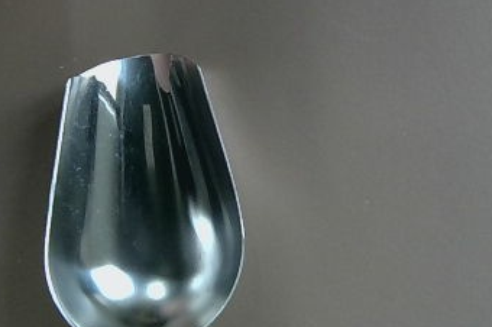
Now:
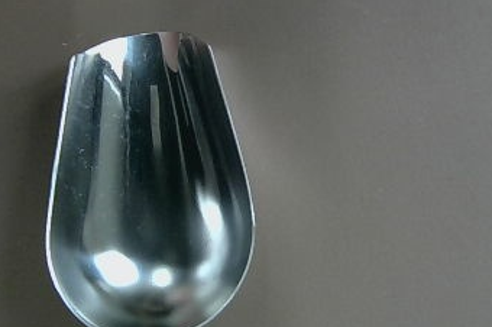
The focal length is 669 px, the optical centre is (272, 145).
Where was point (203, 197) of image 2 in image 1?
[195, 212]
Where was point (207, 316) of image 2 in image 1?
[200, 326]
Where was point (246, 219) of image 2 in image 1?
[236, 232]
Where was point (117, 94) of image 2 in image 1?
[112, 114]
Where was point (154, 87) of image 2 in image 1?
[146, 107]
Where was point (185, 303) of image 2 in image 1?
[180, 314]
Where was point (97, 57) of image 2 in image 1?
[92, 79]
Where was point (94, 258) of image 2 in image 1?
[91, 272]
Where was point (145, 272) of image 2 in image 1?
[140, 286]
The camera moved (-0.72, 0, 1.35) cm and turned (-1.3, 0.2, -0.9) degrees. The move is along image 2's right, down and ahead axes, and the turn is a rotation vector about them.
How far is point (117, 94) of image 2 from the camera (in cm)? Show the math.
Match in image 1: (112, 114)
Lens distortion: small
With the camera's turn undone = (112, 114) rotated by (1.3, -0.2, 0.9) degrees = (110, 96)
Shift in x = 110 - 117 = -7 px, too small to triangulate
Depth ≈ 32.9 cm
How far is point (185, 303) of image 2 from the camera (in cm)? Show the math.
Match in image 1: (180, 314)
Lens distortion: small
With the camera's turn undone = (180, 314) rotated by (1.3, -0.2, 0.9) degrees = (176, 297)
Shift in x = 176 - 185 = -9 px, too small to triangulate
Depth ≈ 31.9 cm
